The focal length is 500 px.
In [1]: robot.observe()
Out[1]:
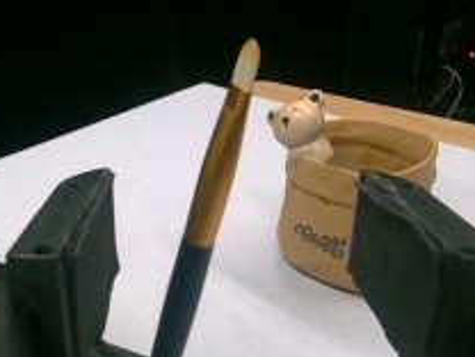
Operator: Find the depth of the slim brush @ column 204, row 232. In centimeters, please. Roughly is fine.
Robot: Approximately 11 centimetres.
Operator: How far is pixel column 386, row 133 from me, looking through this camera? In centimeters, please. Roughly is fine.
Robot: It's about 30 centimetres away.
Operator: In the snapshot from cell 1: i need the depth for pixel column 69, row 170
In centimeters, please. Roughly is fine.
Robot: Around 45 centimetres.
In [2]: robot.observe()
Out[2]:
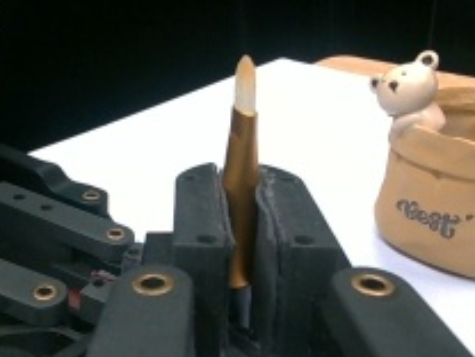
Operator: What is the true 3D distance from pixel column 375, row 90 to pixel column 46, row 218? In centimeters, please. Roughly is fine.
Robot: 18 centimetres or so.
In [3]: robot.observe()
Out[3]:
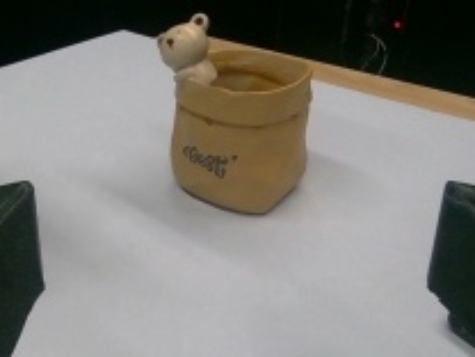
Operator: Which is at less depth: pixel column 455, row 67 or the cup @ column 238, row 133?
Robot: Should be the cup @ column 238, row 133.
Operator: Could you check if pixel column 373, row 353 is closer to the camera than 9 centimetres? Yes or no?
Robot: No
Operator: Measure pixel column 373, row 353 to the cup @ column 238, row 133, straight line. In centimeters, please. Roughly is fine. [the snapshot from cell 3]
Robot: Approximately 13 centimetres.
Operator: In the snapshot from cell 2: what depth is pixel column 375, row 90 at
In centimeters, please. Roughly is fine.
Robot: That's 25 centimetres.
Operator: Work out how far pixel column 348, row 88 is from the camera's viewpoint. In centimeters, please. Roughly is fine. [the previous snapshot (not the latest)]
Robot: That's 52 centimetres.
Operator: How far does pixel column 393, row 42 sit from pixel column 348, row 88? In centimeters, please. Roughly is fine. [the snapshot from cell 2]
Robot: That's roughly 100 centimetres.
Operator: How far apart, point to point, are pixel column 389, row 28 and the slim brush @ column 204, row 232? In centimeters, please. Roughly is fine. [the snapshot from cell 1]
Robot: About 149 centimetres.
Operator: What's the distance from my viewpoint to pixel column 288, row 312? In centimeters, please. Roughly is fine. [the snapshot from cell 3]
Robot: Maybe 23 centimetres.
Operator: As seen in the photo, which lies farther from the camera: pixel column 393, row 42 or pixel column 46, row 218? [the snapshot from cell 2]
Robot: Pixel column 393, row 42.
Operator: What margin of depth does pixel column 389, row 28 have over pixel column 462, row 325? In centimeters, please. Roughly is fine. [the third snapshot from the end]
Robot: Approximately 139 centimetres.
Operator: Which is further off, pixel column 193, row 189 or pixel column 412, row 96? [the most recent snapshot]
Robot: Pixel column 412, row 96 sits farther back.
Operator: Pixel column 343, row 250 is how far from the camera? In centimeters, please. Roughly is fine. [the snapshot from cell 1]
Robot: Looks like 27 centimetres.
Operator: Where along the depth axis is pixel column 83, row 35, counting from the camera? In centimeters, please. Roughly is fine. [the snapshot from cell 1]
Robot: I'd estimate 110 centimetres.
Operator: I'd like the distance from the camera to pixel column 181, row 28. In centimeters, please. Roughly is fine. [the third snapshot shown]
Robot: About 27 centimetres from the camera.
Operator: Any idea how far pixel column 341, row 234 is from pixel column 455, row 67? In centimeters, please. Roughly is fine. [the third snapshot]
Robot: The distance is about 154 centimetres.
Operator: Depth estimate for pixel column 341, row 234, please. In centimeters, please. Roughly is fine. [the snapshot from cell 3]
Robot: 28 centimetres from the camera.
